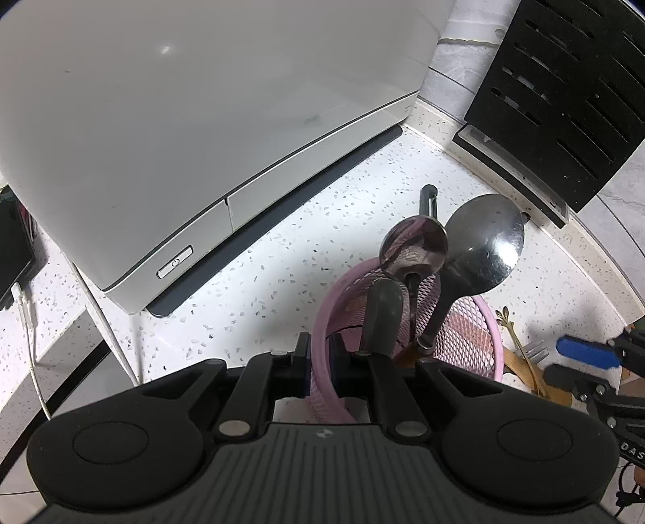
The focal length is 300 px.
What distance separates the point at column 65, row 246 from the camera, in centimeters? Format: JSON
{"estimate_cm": 10.0}
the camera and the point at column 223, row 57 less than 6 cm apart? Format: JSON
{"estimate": false}
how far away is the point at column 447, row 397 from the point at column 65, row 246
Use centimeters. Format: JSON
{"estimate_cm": 15.7}
